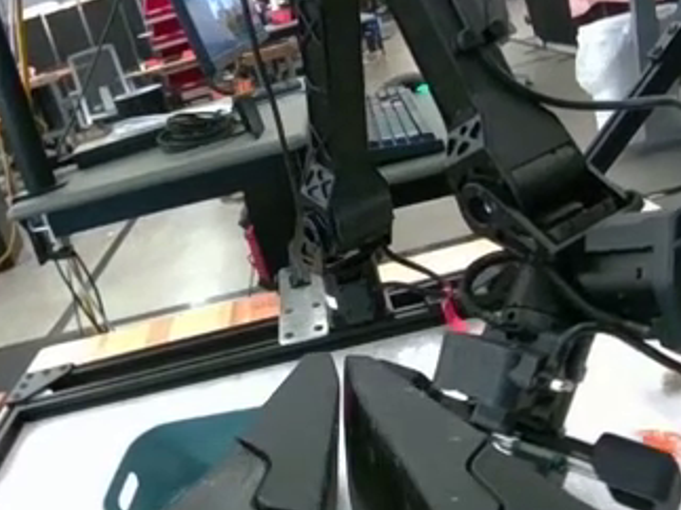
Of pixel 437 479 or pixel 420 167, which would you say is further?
pixel 420 167

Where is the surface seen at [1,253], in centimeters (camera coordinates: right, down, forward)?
(-200.5, -0.6, 384.8)

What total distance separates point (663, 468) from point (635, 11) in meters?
3.13

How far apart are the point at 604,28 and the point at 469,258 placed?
2.92 meters

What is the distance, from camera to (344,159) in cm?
59.1

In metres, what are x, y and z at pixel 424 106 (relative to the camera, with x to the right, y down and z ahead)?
(0.142, -0.258, 1.213)

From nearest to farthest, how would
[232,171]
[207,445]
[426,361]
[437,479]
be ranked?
[437,479] < [207,445] < [426,361] < [232,171]

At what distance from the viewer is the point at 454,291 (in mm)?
671

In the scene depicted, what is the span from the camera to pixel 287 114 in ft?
3.33

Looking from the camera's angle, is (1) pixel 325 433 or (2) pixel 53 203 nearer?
(1) pixel 325 433

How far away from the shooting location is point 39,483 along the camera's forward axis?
1.832 feet

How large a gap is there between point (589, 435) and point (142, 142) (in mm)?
850

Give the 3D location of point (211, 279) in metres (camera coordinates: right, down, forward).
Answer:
(-0.603, 0.113, 3.121)

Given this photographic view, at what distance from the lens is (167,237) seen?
3.83 m

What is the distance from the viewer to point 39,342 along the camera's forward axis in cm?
291.2

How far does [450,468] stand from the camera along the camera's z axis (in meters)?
0.07

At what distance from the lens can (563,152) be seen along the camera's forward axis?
1.413ft

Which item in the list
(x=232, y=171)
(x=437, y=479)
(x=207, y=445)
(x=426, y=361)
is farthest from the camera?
(x=232, y=171)

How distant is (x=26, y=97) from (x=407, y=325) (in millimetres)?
678

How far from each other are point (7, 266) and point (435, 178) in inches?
149.70

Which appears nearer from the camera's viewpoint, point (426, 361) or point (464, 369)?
point (464, 369)

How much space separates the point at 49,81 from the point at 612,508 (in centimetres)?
545.7

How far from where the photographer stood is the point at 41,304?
10.981ft
